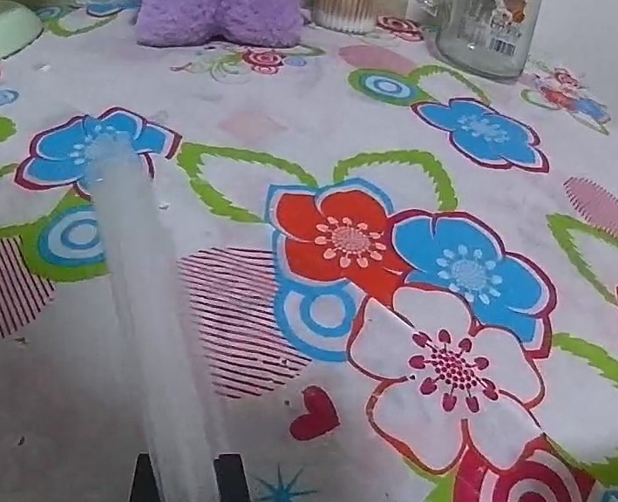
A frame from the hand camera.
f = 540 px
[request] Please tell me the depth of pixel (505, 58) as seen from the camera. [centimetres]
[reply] 37.9 centimetres.
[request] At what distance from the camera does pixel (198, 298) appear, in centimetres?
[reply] 17.5 centimetres.
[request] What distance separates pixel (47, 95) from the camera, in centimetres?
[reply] 28.4 centimetres.
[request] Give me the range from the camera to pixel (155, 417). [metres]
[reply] 0.102 metres.
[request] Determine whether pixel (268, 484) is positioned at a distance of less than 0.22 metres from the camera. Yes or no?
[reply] Yes.
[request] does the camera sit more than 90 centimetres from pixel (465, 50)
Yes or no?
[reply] No.
